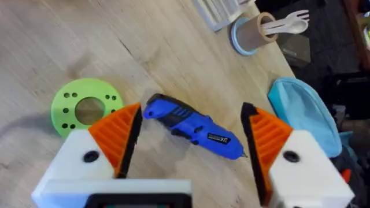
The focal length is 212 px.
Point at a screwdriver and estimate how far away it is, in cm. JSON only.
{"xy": [193, 127], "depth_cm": 33.7}
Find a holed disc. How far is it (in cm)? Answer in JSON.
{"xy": [87, 105], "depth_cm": 28.8}
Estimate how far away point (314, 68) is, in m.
2.236
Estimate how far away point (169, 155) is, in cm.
35.4
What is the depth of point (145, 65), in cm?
33.9
